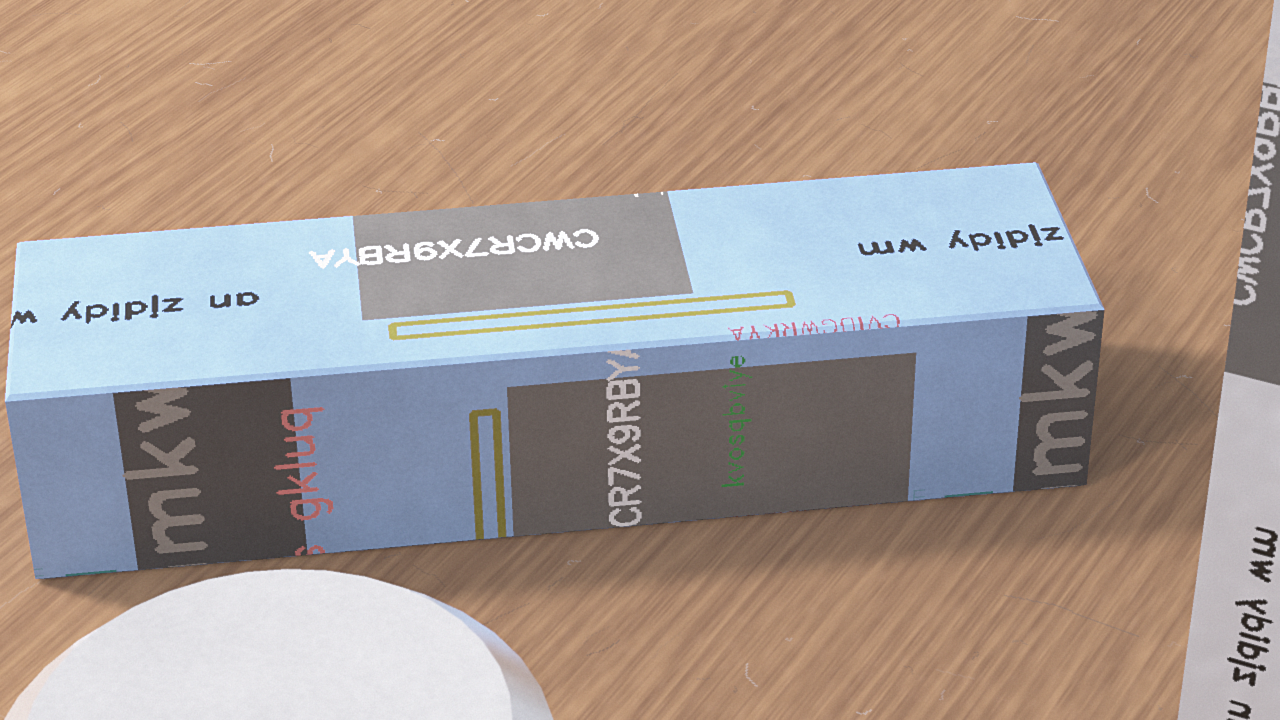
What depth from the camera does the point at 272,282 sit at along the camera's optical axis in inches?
19.52

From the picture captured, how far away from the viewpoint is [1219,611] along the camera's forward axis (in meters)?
0.408

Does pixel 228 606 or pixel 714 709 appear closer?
pixel 228 606

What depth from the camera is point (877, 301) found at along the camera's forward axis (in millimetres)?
490

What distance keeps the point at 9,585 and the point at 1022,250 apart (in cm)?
18.1

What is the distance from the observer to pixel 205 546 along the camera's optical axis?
49.3 centimetres

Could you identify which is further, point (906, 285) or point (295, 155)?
point (295, 155)

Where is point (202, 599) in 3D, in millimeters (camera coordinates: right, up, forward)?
(-42, -23, 283)

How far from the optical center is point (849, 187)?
20.41 inches

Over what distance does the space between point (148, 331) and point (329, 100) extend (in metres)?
0.146

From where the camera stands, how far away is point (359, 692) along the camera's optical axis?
0.272 meters

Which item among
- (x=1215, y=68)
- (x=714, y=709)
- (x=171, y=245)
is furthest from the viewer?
(x=1215, y=68)

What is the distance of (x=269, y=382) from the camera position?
47.5cm

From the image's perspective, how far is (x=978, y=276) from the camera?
49.5 centimetres

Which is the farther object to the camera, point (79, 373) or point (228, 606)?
point (79, 373)

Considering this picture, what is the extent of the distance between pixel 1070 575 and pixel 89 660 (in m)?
0.249

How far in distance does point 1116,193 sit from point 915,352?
11.6cm

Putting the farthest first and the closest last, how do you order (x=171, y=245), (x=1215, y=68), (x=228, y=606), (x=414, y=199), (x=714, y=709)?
1. (x=1215, y=68)
2. (x=414, y=199)
3. (x=171, y=245)
4. (x=714, y=709)
5. (x=228, y=606)

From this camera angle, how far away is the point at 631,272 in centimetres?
49.7

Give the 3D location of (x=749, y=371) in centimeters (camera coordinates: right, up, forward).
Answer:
(1.8, -0.2, 48.6)

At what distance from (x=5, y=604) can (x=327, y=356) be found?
0.070 metres

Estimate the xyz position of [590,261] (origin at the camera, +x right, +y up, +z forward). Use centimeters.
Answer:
(-0.8, 1.7, 50.0)

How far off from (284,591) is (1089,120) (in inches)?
14.12
